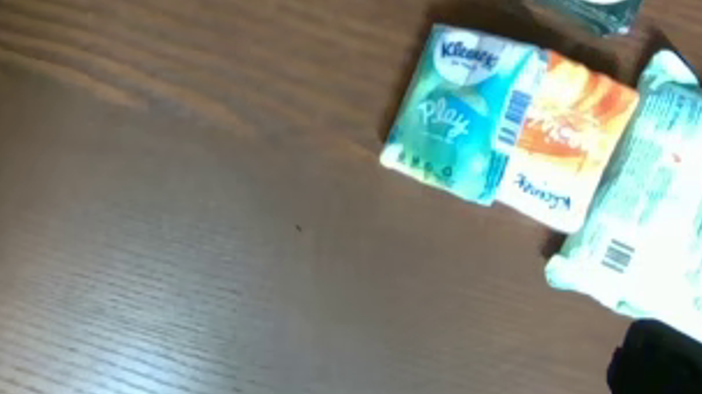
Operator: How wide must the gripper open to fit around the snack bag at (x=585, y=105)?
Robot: 42 mm
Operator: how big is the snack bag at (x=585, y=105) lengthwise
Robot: 73 mm
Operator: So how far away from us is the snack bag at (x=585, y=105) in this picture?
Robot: 351 mm
